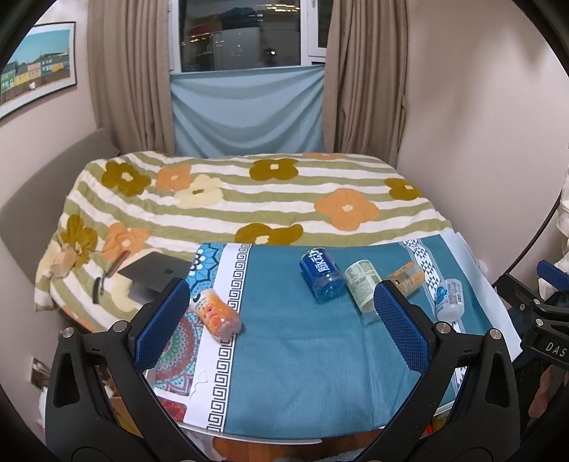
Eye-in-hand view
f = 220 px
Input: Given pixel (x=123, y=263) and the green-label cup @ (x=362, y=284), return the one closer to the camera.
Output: The green-label cup @ (x=362, y=284)
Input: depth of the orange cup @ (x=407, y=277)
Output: ~357 mm
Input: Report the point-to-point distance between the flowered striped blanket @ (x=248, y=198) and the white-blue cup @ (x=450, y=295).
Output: ~859 mm
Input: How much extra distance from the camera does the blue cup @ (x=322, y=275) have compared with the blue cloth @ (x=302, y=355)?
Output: ~64 mm
